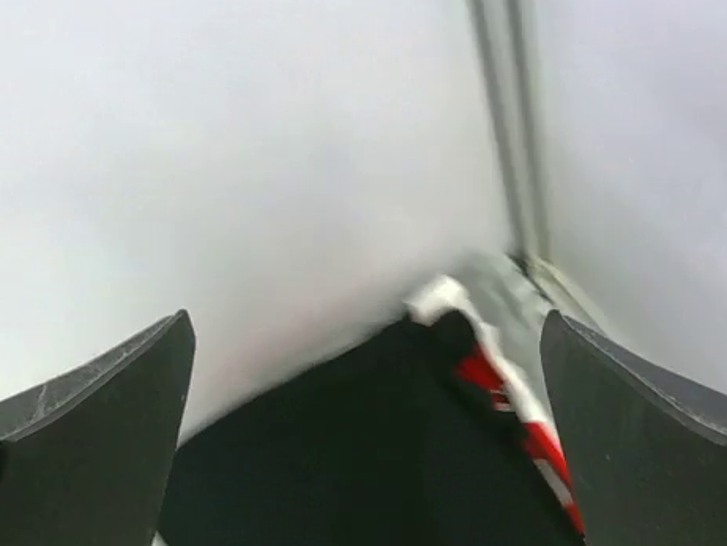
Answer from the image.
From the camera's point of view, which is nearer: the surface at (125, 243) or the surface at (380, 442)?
The closer one is the surface at (125, 243).
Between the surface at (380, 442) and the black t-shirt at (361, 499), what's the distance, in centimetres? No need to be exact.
Approximately 4 cm.
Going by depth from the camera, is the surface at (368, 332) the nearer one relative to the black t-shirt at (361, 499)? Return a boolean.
false
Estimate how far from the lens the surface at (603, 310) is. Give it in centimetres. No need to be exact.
57 cm from the camera.
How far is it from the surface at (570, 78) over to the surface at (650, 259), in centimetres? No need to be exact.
They're about 14 cm apart.
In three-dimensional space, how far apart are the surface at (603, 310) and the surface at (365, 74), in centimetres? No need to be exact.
Estimated: 34 cm.
